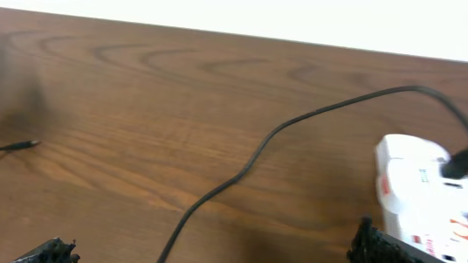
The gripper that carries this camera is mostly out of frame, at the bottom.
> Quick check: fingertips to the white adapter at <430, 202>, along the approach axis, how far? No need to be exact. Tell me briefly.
It's 129 mm.
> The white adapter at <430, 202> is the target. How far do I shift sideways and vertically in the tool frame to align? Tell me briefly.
Shift 192 mm right and 63 mm down.
